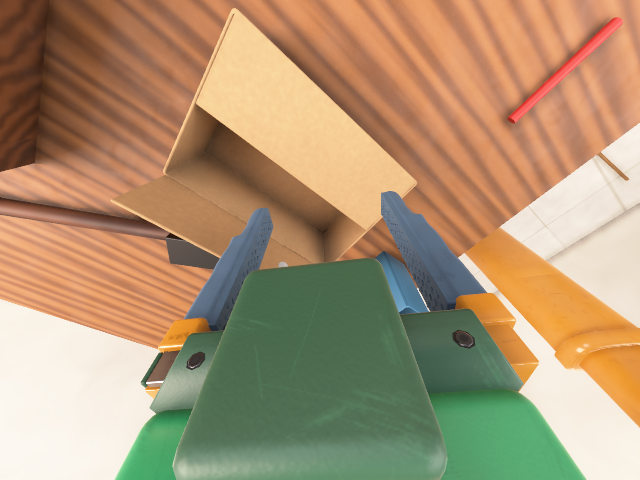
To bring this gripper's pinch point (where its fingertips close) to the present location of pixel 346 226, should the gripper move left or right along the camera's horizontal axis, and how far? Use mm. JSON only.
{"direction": "right", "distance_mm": 35}

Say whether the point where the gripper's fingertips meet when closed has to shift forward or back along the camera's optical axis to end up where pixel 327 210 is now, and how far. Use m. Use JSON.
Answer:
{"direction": "forward", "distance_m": 0.201}

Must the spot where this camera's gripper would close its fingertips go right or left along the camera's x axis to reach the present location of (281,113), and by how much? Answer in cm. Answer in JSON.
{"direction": "left", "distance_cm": 3.9}

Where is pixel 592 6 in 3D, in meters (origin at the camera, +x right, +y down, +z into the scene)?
(0.295, -0.253, 0.246)

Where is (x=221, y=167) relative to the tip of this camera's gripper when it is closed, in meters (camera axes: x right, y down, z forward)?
(-0.142, -0.080, 0.152)

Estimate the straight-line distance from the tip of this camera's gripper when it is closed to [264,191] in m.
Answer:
0.209

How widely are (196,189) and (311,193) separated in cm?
16.1

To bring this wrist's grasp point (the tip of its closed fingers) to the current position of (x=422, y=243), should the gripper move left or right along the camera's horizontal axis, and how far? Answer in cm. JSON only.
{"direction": "right", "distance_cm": 4.3}

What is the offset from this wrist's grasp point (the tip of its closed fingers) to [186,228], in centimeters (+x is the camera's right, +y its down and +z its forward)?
(-11.9, 1.2, 3.0)

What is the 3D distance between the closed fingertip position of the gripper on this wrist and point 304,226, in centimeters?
19.7

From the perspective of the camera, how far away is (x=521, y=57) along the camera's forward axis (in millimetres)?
268

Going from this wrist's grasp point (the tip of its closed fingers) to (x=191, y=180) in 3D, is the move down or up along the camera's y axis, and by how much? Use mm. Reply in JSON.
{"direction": "up", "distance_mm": 45}

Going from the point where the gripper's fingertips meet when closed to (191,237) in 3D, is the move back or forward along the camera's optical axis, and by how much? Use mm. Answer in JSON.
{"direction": "forward", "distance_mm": 26}

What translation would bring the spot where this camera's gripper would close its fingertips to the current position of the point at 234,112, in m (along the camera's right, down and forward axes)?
(-0.081, -0.094, 0.038)

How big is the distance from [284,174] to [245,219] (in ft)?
0.340

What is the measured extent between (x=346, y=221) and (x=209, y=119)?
214 mm

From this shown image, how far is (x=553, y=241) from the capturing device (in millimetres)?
1300

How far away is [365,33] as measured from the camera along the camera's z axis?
10.00 inches

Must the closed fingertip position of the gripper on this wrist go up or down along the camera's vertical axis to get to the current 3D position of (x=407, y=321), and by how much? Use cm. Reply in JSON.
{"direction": "down", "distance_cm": 4.3}

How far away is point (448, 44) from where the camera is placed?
0.855ft
